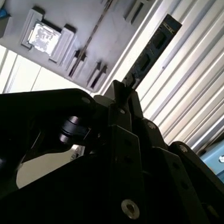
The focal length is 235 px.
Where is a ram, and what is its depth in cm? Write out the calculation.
Position in the image: (154, 50)
Opposite edges: (134, 77), (174, 19)
Apparent span = sqrt((174 - 134)^2 + (77 - 19)^2) = 70 px
True span: about 4.1 cm
Depth = focal length * true span / apparent span = 235 * 4.1 / 70 = 13.8 cm
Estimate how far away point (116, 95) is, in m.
0.141
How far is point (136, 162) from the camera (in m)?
0.082
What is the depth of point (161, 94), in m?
0.380
